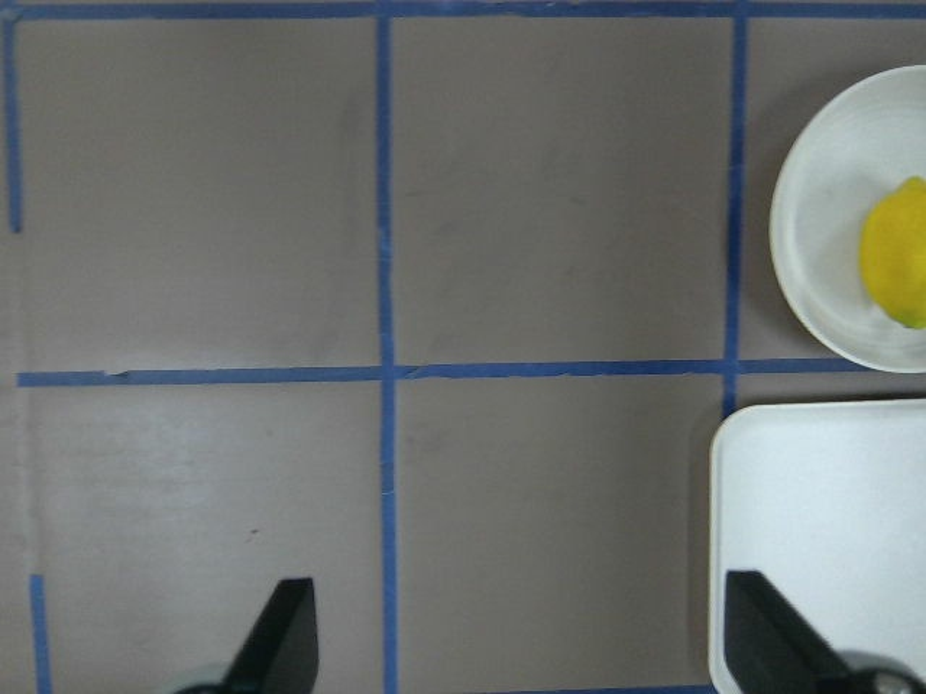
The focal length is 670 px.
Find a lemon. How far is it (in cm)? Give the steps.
Location: (891, 253)
Edge pixels: (892, 193), (892, 317)
Size in the image = 317 - 193 = 124 px
True size ≈ 7.8 cm
Distance = focal length · true size / size in the image = 670 · 7.8 / 124 = 42.1 cm
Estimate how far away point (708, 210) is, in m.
0.452
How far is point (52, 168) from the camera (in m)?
0.438
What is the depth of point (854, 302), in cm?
45.7
